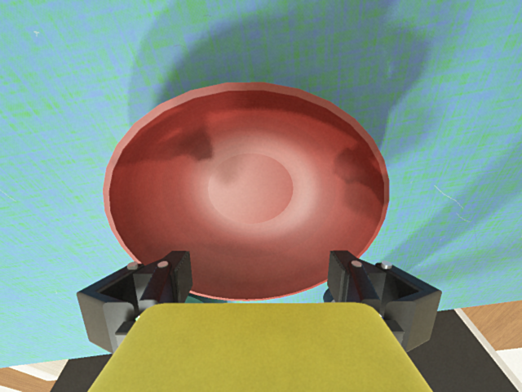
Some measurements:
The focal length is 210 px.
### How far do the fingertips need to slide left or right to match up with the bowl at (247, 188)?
Left 10 mm.

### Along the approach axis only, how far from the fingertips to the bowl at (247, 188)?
57 mm.

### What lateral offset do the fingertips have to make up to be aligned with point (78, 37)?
Left 99 mm.

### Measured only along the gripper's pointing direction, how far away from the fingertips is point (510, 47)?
34 mm.

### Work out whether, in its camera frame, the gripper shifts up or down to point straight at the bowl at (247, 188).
Up.

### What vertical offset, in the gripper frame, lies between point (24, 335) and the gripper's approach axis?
Down 206 mm.

